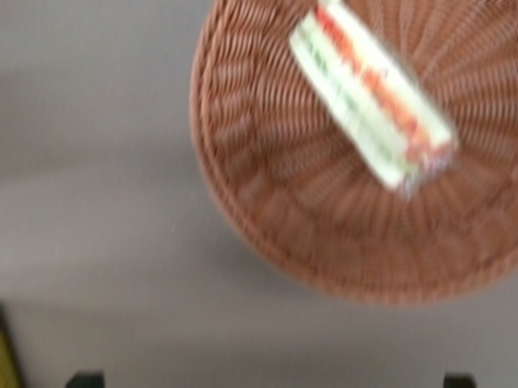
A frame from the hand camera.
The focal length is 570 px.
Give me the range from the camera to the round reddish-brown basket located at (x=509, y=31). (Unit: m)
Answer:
0.40m or so.
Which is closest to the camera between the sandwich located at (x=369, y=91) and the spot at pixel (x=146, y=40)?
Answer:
I'd say the sandwich located at (x=369, y=91).
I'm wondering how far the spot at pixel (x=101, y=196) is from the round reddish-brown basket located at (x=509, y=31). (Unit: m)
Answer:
roughly 0.35m
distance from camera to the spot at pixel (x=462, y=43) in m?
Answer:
The spot at pixel (x=462, y=43) sits about 0.40m away.
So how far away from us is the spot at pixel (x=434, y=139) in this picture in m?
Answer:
Depth: 0.32m.
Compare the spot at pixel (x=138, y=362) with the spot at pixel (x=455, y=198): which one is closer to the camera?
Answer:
Going with the spot at pixel (x=455, y=198).
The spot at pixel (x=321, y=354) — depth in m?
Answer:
Approximately 0.51m.
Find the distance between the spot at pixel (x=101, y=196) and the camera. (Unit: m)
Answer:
That's 0.50m.
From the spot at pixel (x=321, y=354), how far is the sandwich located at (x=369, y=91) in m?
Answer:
Roughly 0.27m.
